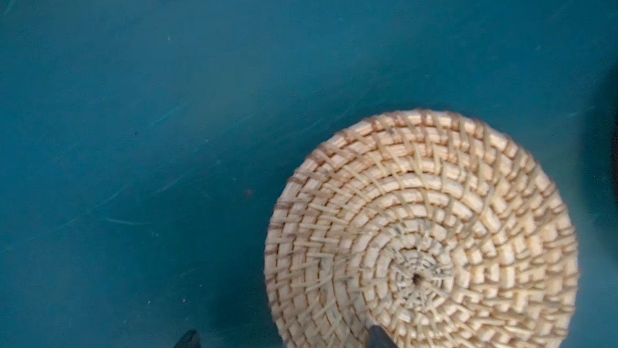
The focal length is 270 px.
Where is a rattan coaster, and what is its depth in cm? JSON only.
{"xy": [422, 239], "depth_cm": 9.4}
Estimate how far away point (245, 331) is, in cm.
10.4
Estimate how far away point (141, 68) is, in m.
0.103
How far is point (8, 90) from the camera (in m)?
0.108
